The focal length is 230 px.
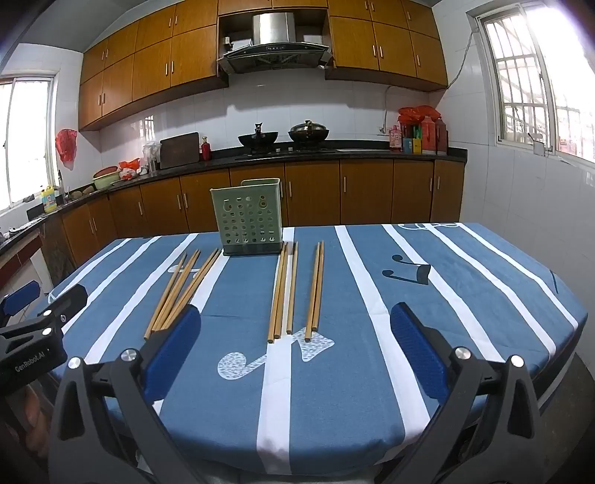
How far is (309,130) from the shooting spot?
1553 millimetres

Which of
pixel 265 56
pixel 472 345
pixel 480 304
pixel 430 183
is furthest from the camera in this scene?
pixel 430 183

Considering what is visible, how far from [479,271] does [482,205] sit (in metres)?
1.587

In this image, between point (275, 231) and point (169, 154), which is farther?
point (169, 154)

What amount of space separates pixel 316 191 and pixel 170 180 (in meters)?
1.063

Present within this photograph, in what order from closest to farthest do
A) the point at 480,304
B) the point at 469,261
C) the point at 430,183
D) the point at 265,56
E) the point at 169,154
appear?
the point at 480,304 < the point at 469,261 < the point at 265,56 < the point at 430,183 < the point at 169,154

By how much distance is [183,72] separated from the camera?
1268 mm

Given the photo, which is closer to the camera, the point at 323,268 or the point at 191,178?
the point at 323,268

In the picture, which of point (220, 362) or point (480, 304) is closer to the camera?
point (220, 362)

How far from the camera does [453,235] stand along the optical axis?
1.652ft

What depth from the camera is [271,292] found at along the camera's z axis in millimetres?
346

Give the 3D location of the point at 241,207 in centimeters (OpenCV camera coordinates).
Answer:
(-10.4, -6.7, 42.4)

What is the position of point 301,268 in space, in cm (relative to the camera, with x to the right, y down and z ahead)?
(0.9, 4.6, 40.7)

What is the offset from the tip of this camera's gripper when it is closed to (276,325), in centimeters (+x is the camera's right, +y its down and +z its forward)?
(-2.6, 6.7, 14.6)

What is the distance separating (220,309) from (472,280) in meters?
0.429

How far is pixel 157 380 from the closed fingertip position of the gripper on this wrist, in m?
0.087

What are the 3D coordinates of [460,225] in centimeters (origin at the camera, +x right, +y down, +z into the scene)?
(51.0, -5.4, 57.4)

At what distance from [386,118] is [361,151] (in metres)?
0.636

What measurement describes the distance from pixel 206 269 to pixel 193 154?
1839mm

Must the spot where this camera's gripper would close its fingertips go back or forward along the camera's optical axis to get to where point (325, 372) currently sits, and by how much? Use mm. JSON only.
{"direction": "forward", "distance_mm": 80}

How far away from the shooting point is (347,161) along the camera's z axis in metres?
1.482

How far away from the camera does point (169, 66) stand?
1221mm

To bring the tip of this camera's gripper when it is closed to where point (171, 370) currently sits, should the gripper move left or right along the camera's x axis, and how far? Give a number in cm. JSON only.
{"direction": "left", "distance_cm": 5.1}

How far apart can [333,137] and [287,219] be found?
3.069 feet

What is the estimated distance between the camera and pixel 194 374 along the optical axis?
20.3cm

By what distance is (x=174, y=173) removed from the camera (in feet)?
4.682

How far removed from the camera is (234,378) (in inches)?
8.03
